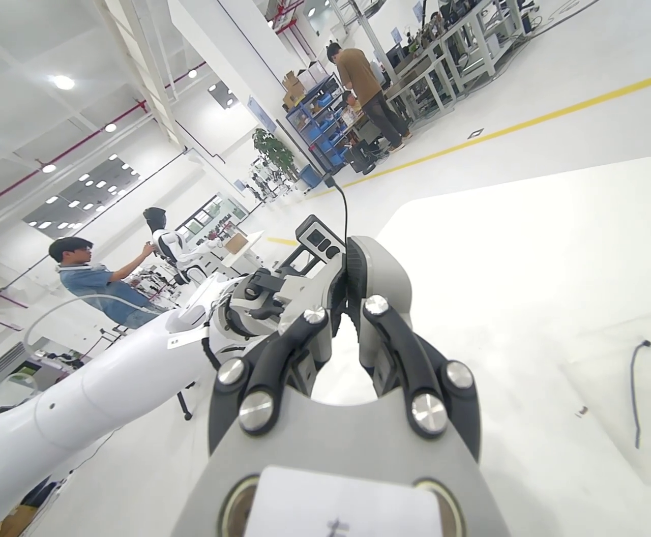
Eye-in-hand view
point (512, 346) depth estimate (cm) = 27.2
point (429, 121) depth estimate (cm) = 349.6
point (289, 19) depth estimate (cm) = 534.4
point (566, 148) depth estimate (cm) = 138.4
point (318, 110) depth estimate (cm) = 411.7
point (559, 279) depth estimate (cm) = 28.9
